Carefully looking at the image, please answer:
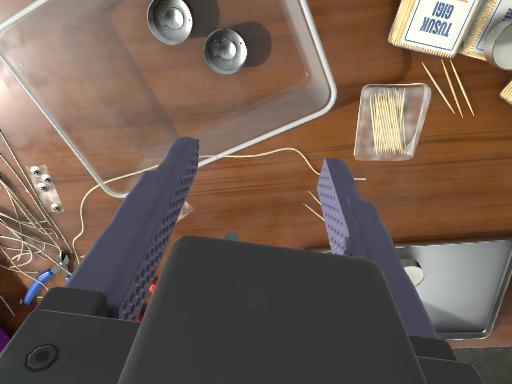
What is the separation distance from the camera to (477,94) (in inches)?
13.19

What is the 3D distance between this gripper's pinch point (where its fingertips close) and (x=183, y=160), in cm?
4.1

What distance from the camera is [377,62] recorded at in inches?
12.72

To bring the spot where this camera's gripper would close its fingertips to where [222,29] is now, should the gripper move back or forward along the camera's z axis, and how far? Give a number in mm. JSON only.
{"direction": "forward", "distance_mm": 141}

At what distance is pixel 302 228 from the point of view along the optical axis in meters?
0.42

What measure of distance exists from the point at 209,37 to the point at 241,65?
0.121 feet

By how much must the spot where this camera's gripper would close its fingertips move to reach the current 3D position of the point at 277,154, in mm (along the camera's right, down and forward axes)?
(21, -27, 206)

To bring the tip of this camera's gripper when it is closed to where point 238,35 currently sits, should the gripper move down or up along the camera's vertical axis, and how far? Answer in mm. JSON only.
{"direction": "up", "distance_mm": 126}

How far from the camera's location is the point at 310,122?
0.35m

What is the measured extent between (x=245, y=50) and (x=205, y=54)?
0.04 m

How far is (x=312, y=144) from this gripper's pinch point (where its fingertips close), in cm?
21.0

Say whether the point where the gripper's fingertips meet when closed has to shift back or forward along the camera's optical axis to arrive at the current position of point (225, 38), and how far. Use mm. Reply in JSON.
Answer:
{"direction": "forward", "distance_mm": 145}

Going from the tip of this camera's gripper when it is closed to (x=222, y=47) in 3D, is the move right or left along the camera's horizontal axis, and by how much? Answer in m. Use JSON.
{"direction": "left", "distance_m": 0.032}

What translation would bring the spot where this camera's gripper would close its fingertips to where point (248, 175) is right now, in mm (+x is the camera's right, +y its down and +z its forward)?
(-10, -5, 220)

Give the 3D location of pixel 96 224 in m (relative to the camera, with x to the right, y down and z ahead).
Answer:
(-0.197, 0.040, 0.430)

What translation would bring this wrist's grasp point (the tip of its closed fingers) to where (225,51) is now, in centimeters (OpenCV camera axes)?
(-3.0, -11.5, 15.0)

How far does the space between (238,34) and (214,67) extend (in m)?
0.04

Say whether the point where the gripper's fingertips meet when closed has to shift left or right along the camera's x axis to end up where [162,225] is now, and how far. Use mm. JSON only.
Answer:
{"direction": "left", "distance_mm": 31}

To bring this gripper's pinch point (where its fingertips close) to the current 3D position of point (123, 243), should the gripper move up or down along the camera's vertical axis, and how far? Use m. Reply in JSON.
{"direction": "down", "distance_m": 0.027}

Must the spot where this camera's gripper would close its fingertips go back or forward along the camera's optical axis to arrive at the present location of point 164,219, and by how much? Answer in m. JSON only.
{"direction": "back", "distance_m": 0.060}
